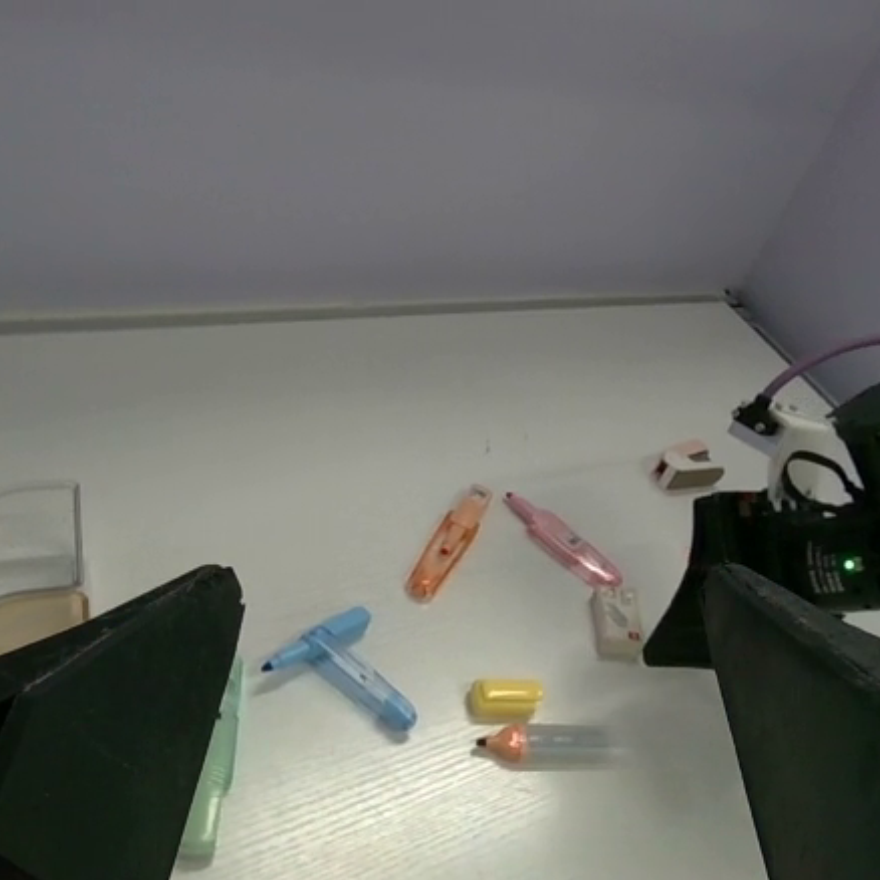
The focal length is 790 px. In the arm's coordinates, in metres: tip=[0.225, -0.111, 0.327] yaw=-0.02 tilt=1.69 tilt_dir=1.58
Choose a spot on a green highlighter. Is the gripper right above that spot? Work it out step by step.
Green highlighter: at (205, 824)
Where the gripper would land: below the image
Error right in the image ≈ -0.063 m
Error up in the image ≈ 0.078 m
Image right, in the arm's axes = (cos(yaw), sin(yaw)) = (cos(-0.02), sin(-0.02)) = (1.000, -0.020)
Image up, in the arm's axes = (-sin(yaw), cos(yaw)) = (0.020, 1.000)
Move = error right × image right + error up × image up = -0.063 × (1.000, -0.020) + 0.078 × (0.020, 1.000) = (-0.061, 0.079) m
New position = tip + move = (0.225, -0.111) + (-0.061, 0.079) = (0.164, -0.032) m
Length of the move = √((-0.061)² + 0.079²) = 0.100 m
Lined up (within 0.02 m)? 0.100 ≥ 0.02, so no
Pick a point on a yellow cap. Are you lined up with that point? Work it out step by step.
Yellow cap: at (497, 698)
Where the gripper would land: below the image
Error right in the image ≈ 0.092 m
Error up in the image ≈ 0.171 m
Image right, in the arm's axes = (cos(yaw), sin(yaw)) = (cos(-0.02), sin(-0.02)) = (1.000, -0.020)
Image up, in the arm's axes = (-sin(yaw), cos(yaw)) = (0.020, 1.000)
Move = error right × image right + error up × image up = 0.092 × (1.000, -0.020) + 0.171 × (0.020, 1.000) = (0.095, 0.169) m
New position = tip + move = (0.225, -0.111) + (0.095, 0.169) = (0.320, 0.058) m
Length of the move = √(0.095² + 0.169²) = 0.194 m
Lined up (within 0.02 m)? 0.194 ≥ 0.02, so no
